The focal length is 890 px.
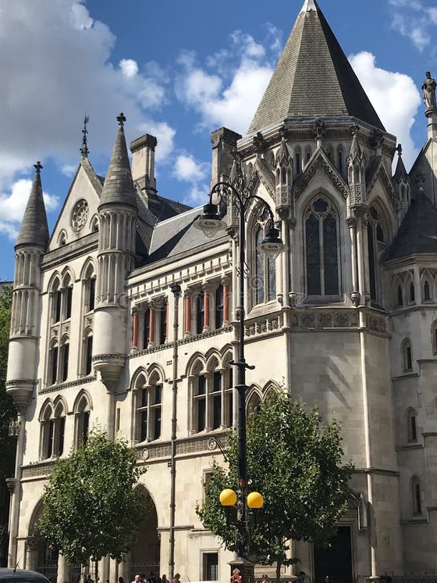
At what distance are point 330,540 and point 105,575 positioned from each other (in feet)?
42.6

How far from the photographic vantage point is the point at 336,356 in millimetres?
33481

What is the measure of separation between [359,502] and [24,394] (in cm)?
2294

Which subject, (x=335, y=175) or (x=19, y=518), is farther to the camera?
(x=19, y=518)

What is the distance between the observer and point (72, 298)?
47257 millimetres

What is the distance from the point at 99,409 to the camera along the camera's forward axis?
43.4 meters

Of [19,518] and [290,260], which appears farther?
[19,518]

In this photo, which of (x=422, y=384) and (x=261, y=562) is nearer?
(x=261, y=562)

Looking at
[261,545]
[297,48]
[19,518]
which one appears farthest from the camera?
[19,518]

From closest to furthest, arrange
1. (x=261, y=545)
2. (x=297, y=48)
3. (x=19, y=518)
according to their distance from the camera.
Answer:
1. (x=261, y=545)
2. (x=297, y=48)
3. (x=19, y=518)

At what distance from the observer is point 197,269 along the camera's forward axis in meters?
40.0

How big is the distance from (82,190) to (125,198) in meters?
5.61

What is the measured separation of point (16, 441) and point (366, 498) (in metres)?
27.3

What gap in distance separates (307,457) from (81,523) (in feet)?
35.8

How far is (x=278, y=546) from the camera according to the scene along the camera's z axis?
91.0ft

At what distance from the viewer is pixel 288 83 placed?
1510 inches

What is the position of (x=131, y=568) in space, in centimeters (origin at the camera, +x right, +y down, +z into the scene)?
(-402, 1278, 4088)

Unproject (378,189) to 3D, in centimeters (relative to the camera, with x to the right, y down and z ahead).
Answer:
(658, -418, 3634)

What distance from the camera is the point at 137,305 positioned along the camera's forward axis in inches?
1686

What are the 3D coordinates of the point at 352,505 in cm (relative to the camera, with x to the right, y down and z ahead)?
(479, 764, 3168)

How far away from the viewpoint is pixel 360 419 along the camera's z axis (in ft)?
107

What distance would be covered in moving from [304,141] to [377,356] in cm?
924

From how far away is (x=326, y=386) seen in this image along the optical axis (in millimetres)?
33197
